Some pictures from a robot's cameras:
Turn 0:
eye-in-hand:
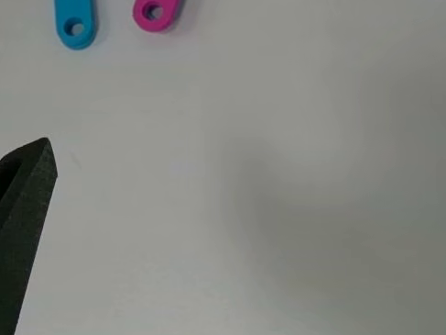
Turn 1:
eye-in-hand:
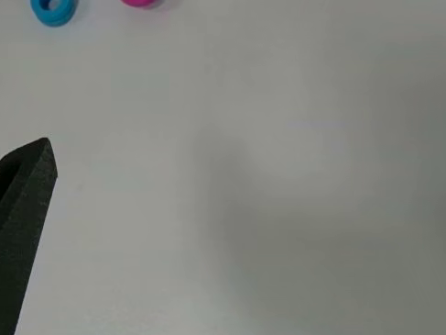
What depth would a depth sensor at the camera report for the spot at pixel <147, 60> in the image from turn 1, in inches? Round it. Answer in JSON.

{"estimate_in": 10}

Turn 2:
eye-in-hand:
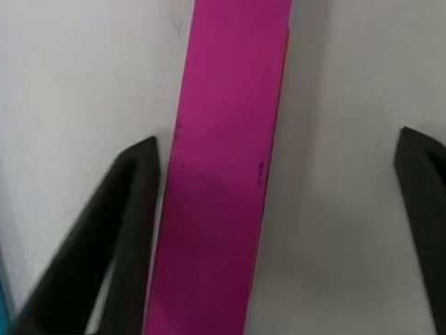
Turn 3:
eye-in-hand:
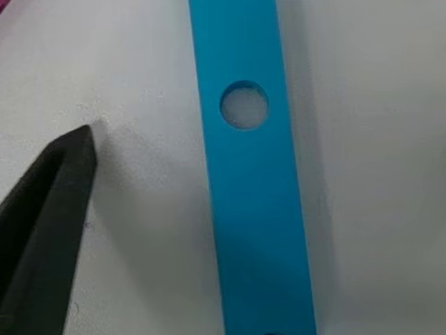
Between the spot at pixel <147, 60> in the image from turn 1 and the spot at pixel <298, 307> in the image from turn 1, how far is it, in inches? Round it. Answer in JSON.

{"estimate_in": 5}

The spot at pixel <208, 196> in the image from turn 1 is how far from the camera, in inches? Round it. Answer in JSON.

{"estimate_in": 9}

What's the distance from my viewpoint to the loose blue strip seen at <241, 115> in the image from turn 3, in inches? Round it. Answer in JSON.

{"estimate_in": 5}

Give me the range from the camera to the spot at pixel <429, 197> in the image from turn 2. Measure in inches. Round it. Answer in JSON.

{"estimate_in": 4}

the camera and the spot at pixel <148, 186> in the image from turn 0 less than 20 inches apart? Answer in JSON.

{"estimate": true}

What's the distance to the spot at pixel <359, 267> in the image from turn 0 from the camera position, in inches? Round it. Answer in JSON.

{"estimate_in": 10}

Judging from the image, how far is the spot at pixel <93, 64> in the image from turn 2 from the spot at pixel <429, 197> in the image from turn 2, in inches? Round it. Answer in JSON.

{"estimate_in": 3}

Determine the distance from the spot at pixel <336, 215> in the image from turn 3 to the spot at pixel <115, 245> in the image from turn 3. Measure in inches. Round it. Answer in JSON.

{"estimate_in": 2}

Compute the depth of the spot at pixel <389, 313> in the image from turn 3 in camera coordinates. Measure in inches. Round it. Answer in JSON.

{"estimate_in": 5}

